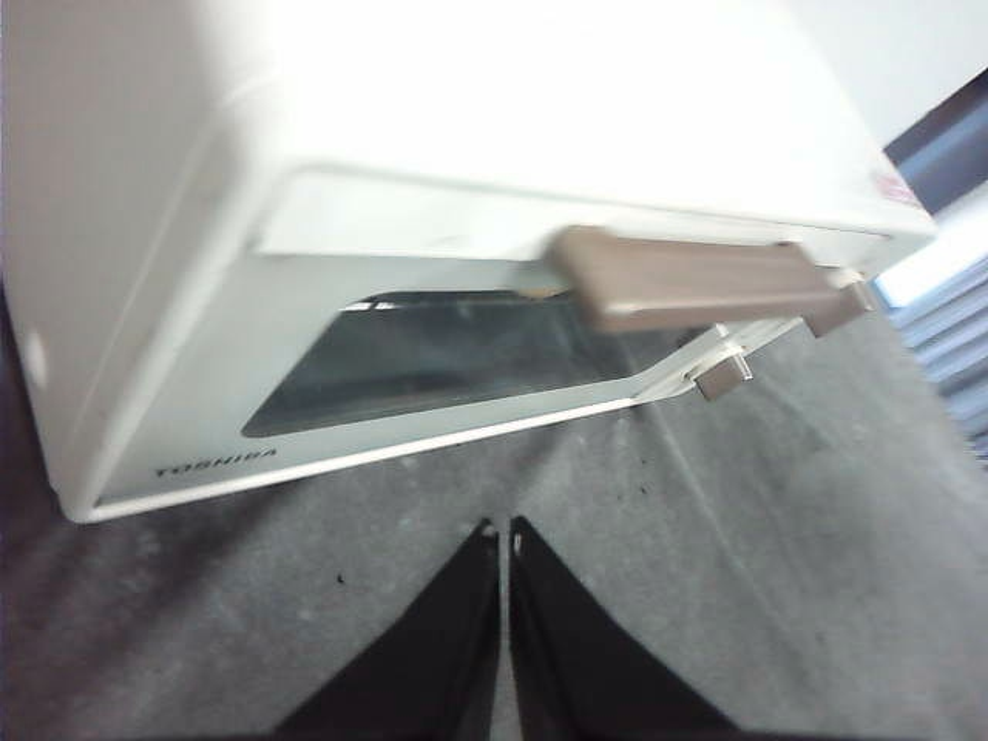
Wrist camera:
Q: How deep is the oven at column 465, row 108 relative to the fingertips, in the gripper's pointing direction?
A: 3.7 centimetres
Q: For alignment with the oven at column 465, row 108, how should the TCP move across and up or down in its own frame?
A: 0.8 centimetres to the left and 7.2 centimetres up
